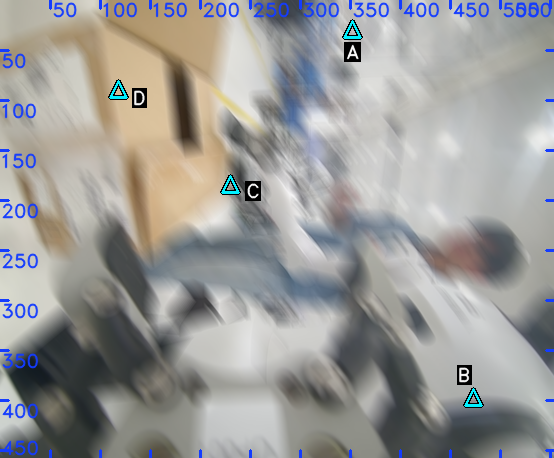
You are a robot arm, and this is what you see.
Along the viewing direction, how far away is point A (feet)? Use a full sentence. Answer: The distance between the camera and point A comes out to 18.5 feet.
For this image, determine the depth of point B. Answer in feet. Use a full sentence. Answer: Point B lies at roughly 0.9 feet from the camera.
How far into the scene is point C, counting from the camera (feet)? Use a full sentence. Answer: The range from the camera to point C is 10.5 feet.
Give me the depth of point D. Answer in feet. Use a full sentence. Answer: From the viewpoint of this photo, point D is 0.6 feet away.
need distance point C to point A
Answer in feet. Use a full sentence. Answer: Between point C and point A, the distance is 18.2 feet.
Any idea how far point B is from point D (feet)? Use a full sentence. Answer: The actual distance between point B and point D is close to 1.7 feet.
